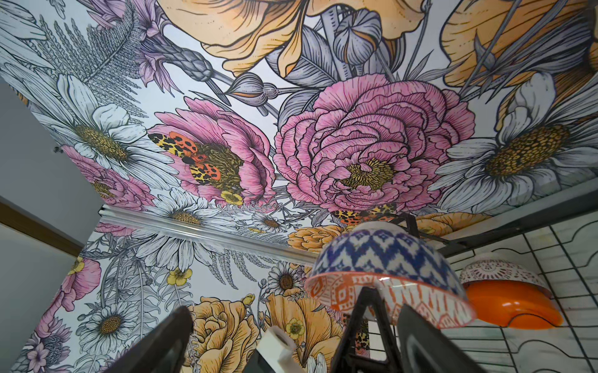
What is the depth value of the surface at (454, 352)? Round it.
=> 6 cm
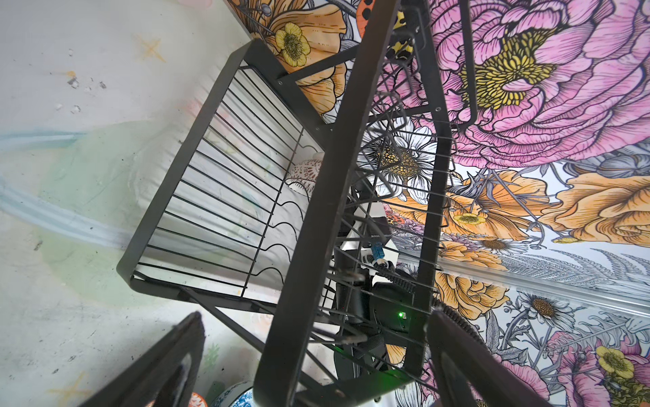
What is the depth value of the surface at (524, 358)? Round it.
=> 66 cm
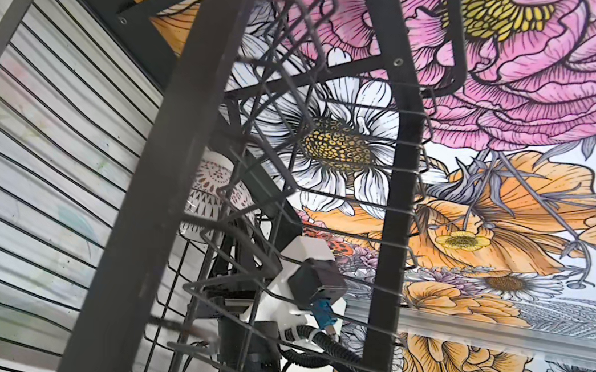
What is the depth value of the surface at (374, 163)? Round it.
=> 51 cm
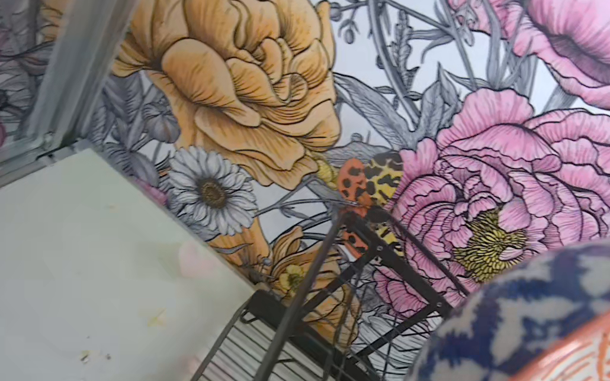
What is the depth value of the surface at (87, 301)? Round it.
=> 48 cm
